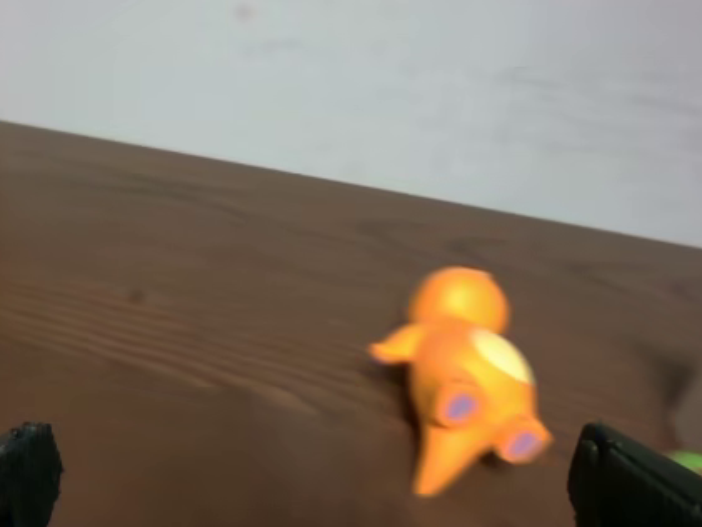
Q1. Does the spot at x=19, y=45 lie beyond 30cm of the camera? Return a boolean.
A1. true

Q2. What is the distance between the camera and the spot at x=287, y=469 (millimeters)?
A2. roughly 292mm

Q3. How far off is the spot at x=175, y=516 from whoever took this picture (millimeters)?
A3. roughly 258mm

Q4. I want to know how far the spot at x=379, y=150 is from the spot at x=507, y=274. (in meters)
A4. roughly 0.20m

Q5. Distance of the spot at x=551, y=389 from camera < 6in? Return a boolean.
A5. false

